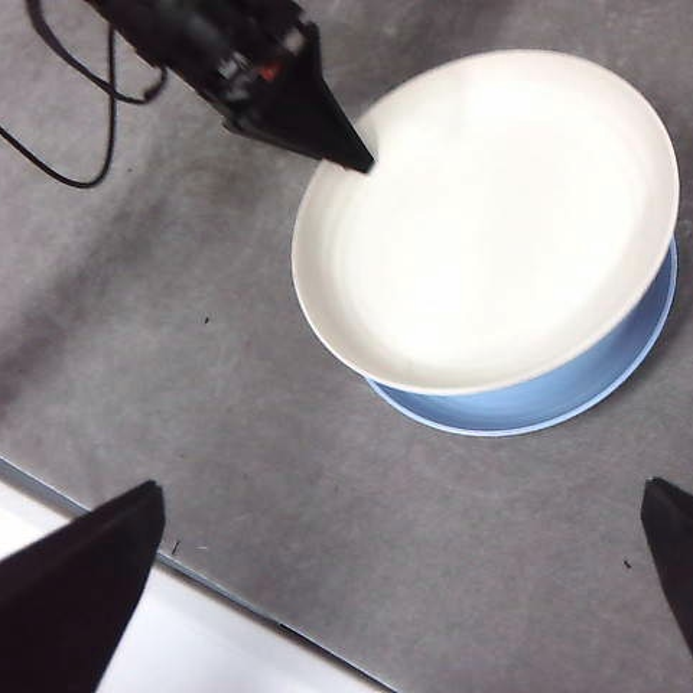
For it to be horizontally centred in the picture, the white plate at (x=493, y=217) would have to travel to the left.
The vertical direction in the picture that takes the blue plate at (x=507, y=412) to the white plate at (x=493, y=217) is up.
